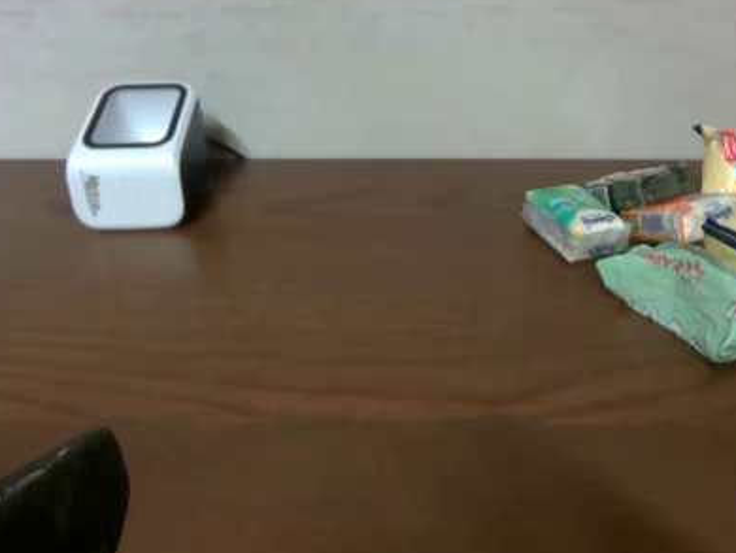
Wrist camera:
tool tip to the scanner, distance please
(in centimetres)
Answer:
44.9
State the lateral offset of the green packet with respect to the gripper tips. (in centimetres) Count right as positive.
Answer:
15.8
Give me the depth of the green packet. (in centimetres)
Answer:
35.6
